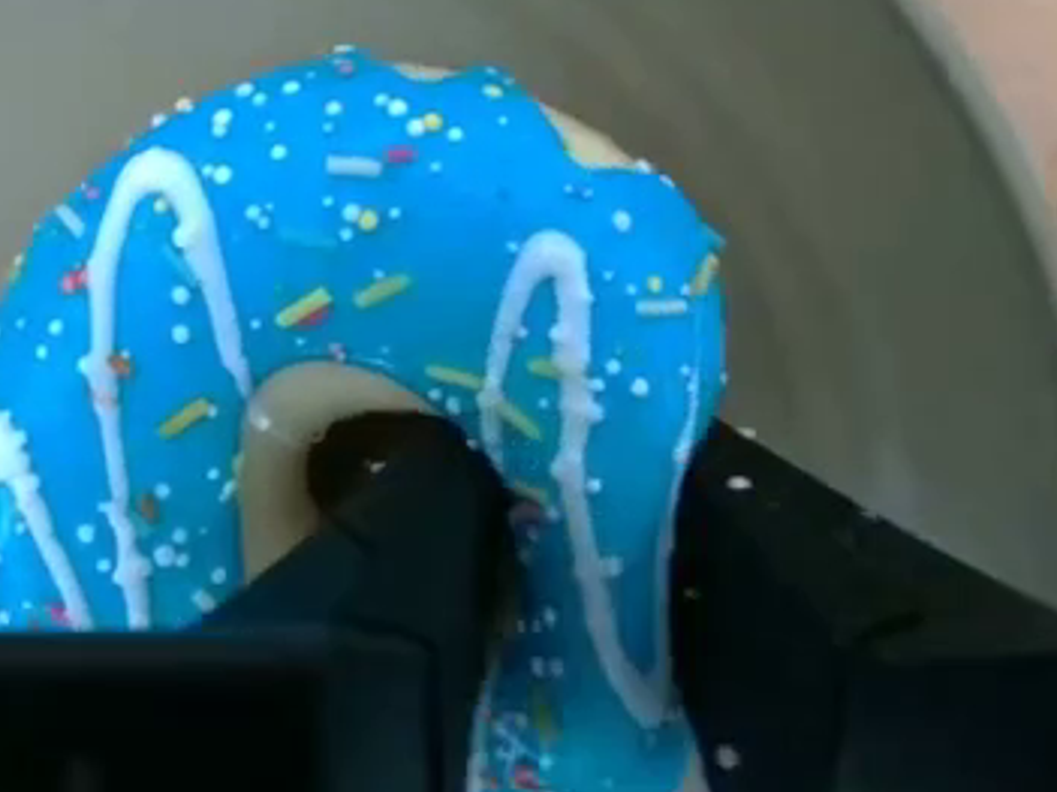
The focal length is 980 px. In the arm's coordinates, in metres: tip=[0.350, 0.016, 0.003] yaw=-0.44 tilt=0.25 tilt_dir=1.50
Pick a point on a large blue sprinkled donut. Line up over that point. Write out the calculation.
Large blue sprinkled donut: at (347, 290)
Where the gripper would land: (565, 430)
Error right in the image ≈ -0.019 m
Error up in the image ≈ 0.019 m
Image right, in the arm's axes = (cos(yaw), sin(yaw)) = (cos(-0.44), sin(-0.44)) = (0.905, -0.426)
Image up, in the arm's axes = (-sin(yaw), cos(yaw)) = (0.426, 0.905)
Move = error right · image right + error up · image up = -0.019 · (0.905, -0.426) + 0.019 · (0.426, 0.905) = (-0.009, 0.025) m
Goal = tip + move = (0.350, 0.016) + (-0.009, 0.025) = (0.341, 0.041) m
Length of the move = √((-0.009)² + 0.025²) = 0.027 m
Lined up to begin with (within 0.02 m)? 0.027 ≥ 0.02, so no
